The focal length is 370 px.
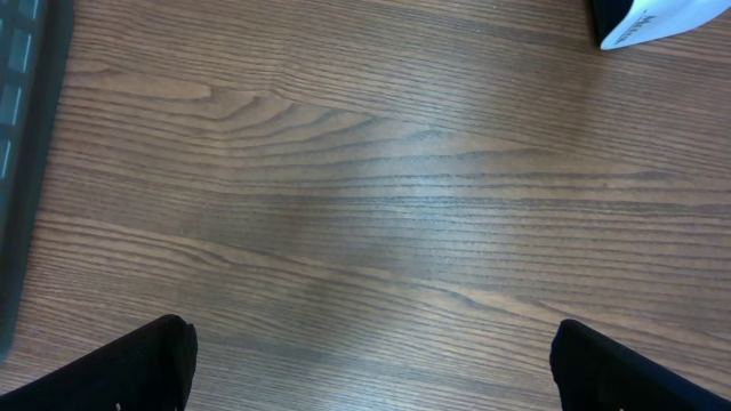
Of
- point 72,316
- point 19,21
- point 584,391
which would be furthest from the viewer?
point 72,316

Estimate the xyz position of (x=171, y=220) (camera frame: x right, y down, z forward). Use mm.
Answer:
(-156, 11, 297)

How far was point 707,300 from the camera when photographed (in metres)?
0.298

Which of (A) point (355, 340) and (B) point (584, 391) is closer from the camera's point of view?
(B) point (584, 391)

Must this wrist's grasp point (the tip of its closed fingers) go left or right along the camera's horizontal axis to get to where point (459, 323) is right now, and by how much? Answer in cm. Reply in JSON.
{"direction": "right", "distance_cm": 7.6}

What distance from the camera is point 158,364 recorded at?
8.3 centimetres

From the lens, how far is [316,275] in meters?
0.297

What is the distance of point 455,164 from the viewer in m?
0.297

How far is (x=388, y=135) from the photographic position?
297 mm

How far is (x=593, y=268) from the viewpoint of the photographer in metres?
0.297

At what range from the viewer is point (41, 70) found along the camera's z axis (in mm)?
282

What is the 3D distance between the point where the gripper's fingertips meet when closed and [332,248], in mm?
204

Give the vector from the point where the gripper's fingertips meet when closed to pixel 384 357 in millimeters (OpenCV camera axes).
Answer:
(16, 88, 203)

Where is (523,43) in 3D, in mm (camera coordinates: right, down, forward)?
(127, -131, 296)

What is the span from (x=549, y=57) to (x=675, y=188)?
147mm

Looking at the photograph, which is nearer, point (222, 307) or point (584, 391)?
point (584, 391)

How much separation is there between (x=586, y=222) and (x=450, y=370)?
162 mm

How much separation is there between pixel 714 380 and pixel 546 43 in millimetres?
304

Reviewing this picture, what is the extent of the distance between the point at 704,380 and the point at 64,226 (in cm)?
53.2

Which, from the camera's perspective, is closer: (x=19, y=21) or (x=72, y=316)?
(x=19, y=21)

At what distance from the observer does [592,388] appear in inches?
3.13

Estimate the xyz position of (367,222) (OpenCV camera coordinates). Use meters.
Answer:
(0.001, 0.012, 0.297)

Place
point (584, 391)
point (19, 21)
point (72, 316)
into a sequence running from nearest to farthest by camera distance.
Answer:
point (584, 391) → point (19, 21) → point (72, 316)

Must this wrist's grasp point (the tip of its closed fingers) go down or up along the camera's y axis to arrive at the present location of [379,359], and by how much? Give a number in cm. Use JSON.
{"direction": "down", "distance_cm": 8.9}

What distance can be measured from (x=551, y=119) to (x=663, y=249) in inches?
5.49

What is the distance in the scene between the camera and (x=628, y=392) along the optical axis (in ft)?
0.225

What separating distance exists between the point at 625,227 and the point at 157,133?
0.385 m
